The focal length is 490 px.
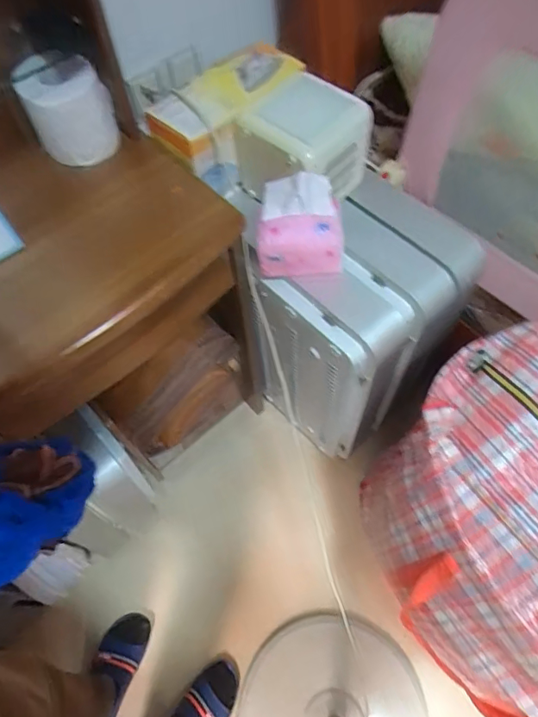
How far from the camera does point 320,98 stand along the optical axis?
0.730 m

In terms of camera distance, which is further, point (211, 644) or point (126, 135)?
point (211, 644)

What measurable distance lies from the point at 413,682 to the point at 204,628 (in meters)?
0.451

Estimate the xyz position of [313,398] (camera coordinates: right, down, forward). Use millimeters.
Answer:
(94, 85, 1026)

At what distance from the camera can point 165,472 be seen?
1.252m

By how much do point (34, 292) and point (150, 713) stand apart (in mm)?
878

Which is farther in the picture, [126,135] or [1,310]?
[126,135]

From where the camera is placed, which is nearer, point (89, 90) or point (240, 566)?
point (89, 90)

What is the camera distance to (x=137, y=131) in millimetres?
794

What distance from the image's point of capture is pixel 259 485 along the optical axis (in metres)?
1.220

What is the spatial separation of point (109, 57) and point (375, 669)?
117.0 centimetres

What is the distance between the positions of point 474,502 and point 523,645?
0.589ft

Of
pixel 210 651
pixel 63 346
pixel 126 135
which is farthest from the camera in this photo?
pixel 210 651

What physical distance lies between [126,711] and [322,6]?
1.420 meters

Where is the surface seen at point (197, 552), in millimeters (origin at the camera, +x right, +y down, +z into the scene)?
(-172, 470, 1174)

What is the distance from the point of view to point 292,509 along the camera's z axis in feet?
3.901

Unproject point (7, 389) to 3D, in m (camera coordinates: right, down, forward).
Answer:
(-0.329, 0.040, 0.610)

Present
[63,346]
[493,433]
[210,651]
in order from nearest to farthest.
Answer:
[63,346] < [493,433] < [210,651]

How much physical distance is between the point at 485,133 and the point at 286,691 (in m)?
1.129

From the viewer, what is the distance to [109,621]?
1081mm

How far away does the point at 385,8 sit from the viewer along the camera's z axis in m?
0.903

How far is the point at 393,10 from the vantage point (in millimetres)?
913

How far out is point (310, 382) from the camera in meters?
0.990
